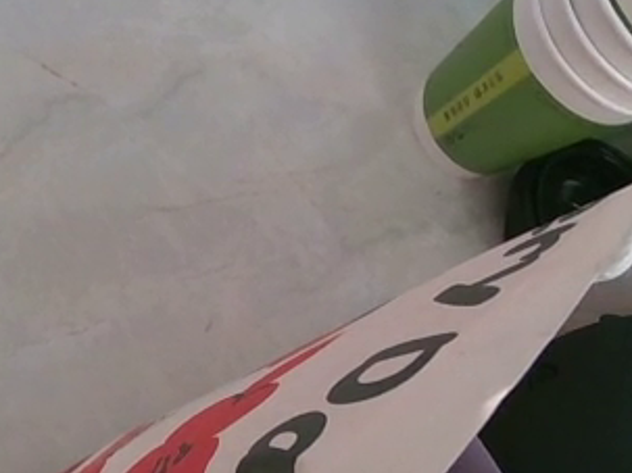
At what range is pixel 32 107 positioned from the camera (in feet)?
1.141

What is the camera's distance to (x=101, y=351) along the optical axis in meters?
0.330

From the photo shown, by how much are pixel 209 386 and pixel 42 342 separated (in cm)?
7.2

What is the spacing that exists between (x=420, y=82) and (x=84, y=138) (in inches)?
7.35

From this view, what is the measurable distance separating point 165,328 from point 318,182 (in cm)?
10.8

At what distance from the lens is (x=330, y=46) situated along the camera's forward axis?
1.411 feet

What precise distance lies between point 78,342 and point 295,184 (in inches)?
5.12

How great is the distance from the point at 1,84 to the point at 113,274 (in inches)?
3.66

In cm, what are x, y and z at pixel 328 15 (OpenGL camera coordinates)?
(0.6, 11.3, -43.6)

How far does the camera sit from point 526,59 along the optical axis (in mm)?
352

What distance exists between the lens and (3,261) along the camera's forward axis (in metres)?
0.323

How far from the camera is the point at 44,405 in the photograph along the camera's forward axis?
31.3 cm

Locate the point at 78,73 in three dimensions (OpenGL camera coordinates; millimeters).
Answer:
(-105, 71, -362)

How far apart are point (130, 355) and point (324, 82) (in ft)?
0.569

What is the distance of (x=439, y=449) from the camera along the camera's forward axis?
3.14 inches

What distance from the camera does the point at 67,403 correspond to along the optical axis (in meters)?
0.317

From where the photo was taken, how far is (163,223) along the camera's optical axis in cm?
35.9

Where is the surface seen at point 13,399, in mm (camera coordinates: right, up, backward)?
(-118, -63, -308)
